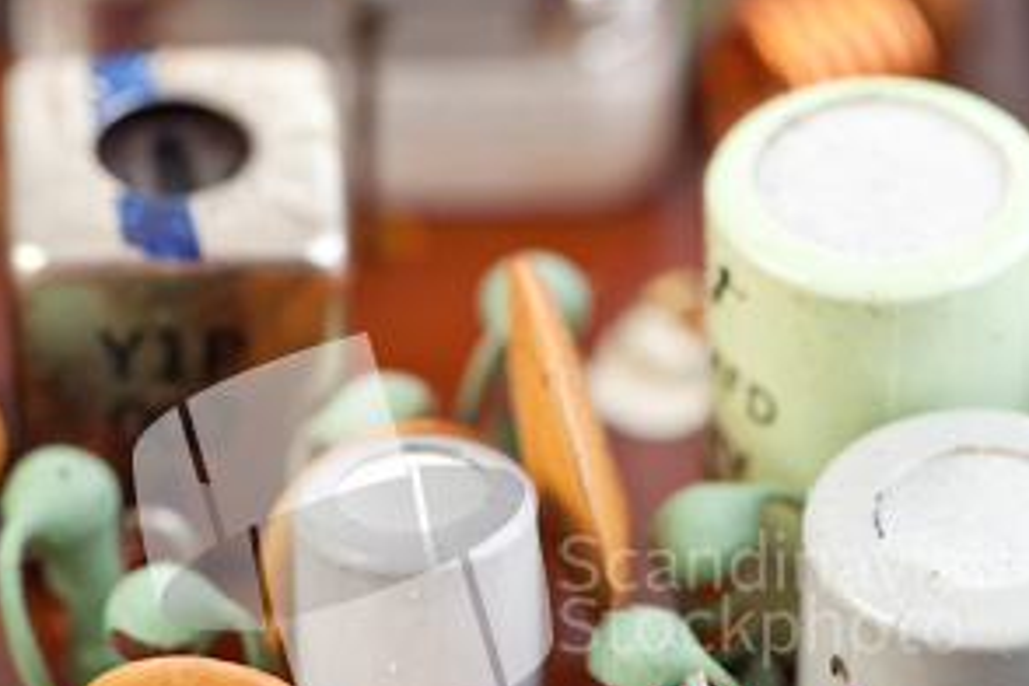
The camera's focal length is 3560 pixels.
[request] Can you tell how far the copper coil is from the camera? Use m.
[reply] 0.124
[request] Where along the depth axis is the light green capacitor near (869,267), counting from the camera? Use m.
[reply] 0.099
[request] Work out how far the metal can component near (166,229) is from the camera's viewpoint. Use m.
[reply] 0.105
[request] the metal can component near (166,229), width
Use m.
[reply] 0.011
